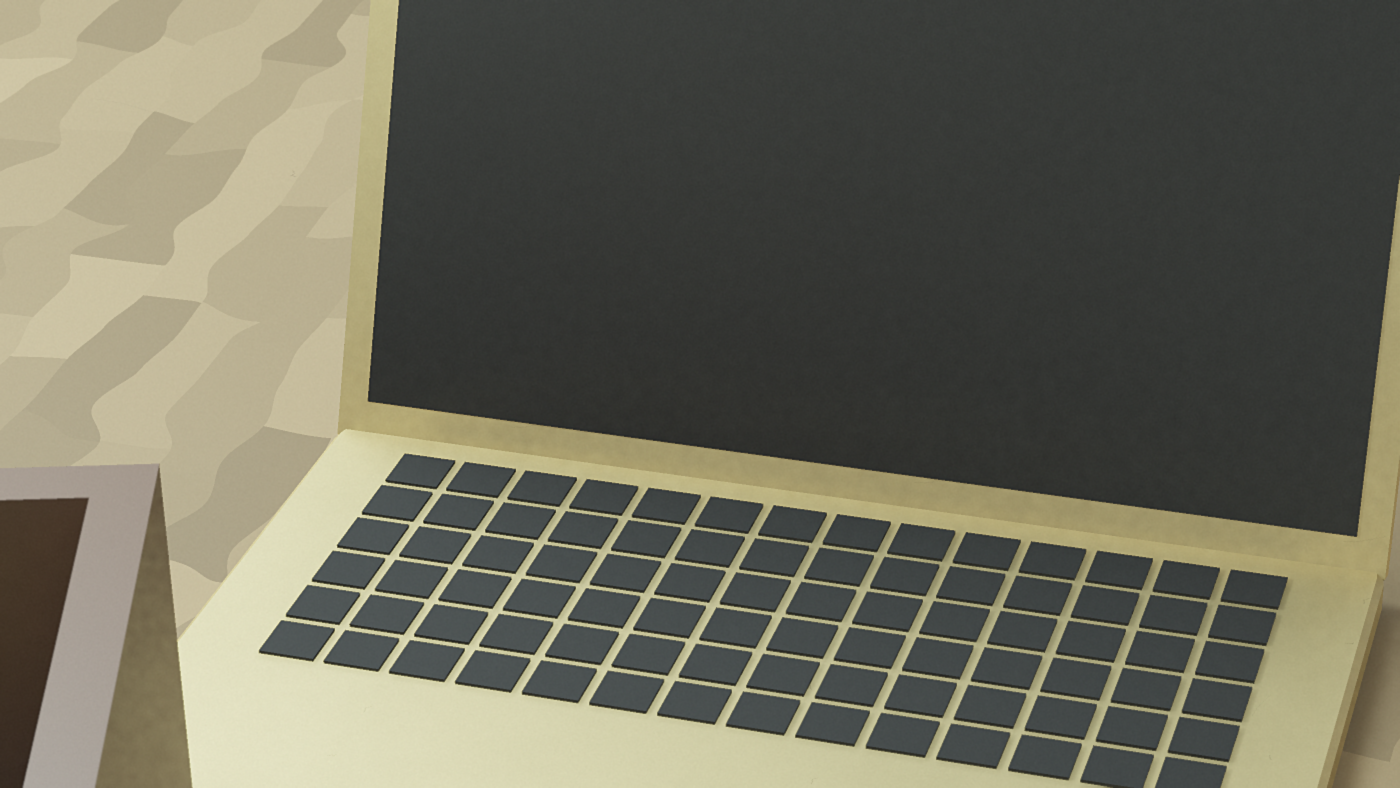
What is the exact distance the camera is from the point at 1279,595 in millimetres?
1045

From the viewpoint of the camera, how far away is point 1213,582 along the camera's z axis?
1.052 metres

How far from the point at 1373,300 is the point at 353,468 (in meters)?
0.301

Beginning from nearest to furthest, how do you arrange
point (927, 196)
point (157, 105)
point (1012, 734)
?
point (1012, 734) < point (927, 196) < point (157, 105)

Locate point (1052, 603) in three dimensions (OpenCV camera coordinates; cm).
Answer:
(9.7, 5.8, 104.4)

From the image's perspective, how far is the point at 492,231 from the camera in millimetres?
1118

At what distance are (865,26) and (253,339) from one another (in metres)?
0.250

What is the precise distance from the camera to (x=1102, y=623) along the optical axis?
1037 mm

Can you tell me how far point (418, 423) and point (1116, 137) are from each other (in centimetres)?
22.8

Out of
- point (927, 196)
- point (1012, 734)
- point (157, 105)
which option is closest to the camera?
point (1012, 734)

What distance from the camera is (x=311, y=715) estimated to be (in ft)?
3.297

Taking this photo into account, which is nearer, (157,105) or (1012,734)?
(1012,734)

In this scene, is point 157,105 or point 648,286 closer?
point 648,286

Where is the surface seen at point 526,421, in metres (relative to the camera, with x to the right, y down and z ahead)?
(-0.051, 0.008, 1.122)

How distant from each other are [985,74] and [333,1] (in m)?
0.447

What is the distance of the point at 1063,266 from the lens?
42.16 inches

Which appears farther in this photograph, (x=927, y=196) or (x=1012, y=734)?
(x=927, y=196)

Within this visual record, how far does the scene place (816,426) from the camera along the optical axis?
1097 mm

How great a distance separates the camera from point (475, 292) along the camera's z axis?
1122 mm

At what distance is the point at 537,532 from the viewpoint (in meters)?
1.083

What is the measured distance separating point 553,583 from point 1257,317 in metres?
0.210

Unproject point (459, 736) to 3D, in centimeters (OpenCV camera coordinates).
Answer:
(-6.3, 9.0, 99.5)

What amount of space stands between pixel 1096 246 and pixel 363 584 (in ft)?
0.745
